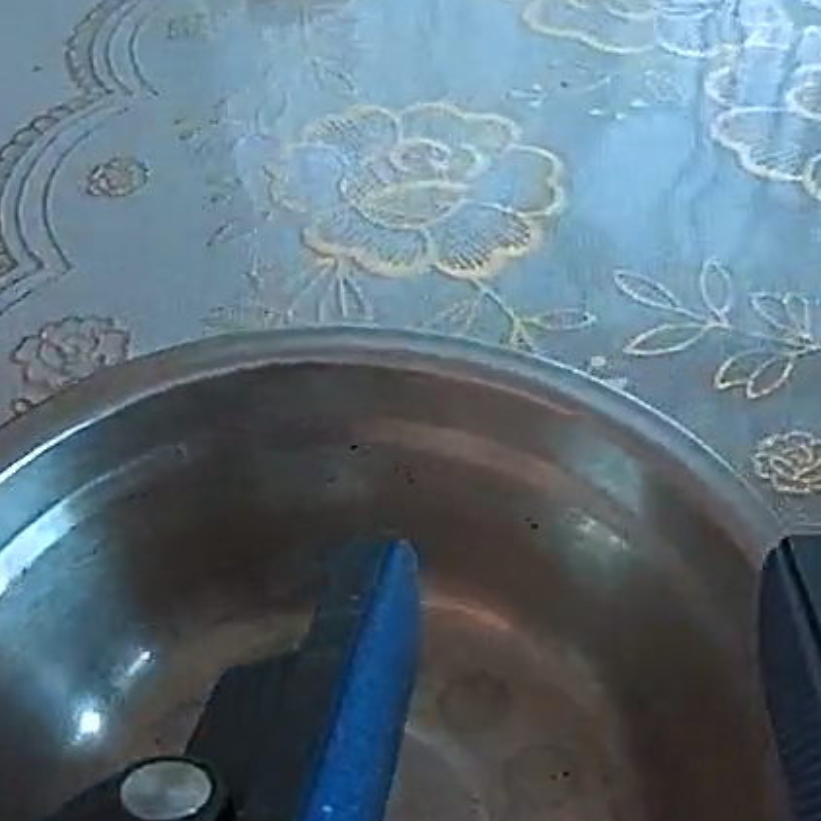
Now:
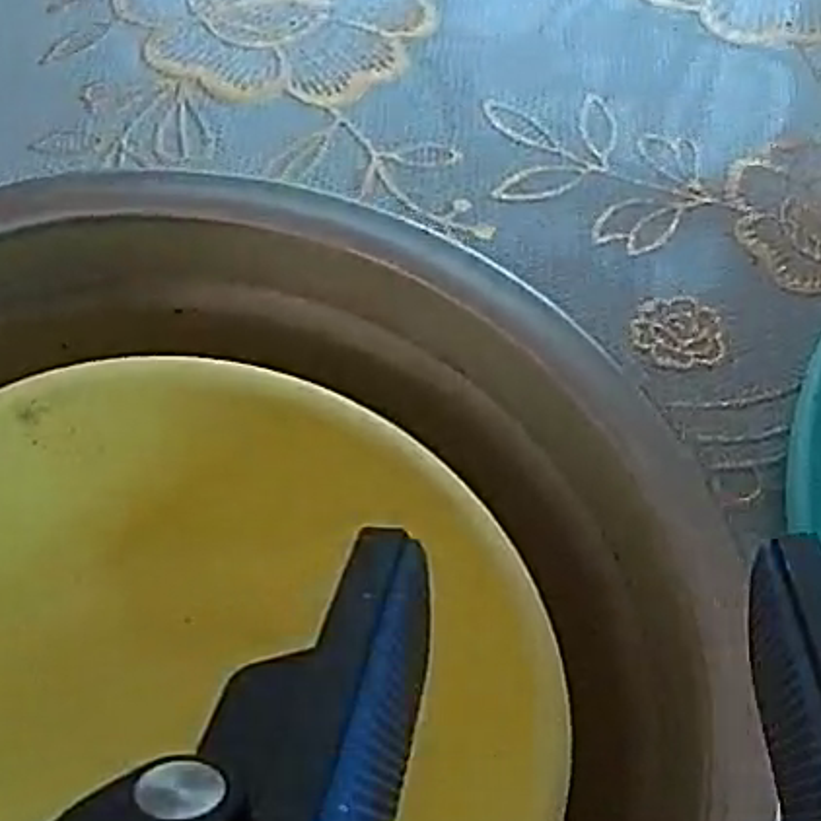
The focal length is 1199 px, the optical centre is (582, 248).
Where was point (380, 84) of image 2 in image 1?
[518, 258]
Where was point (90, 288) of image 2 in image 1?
[276, 428]
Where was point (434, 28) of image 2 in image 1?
[564, 207]
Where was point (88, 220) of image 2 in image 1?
[274, 369]
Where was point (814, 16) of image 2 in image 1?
out of view
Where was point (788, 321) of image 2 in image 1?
out of view
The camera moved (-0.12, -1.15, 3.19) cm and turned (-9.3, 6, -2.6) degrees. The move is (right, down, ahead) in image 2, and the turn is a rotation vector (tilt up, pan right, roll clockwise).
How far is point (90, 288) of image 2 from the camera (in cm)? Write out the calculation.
In image 1: (276, 428)
Lens distortion: too large to triangulate
Estimated depth ≈ 19.0 cm
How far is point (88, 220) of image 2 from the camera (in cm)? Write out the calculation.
In image 1: (274, 369)
Lens distortion: too large to triangulate
Estimated depth ≈ 18.8 cm
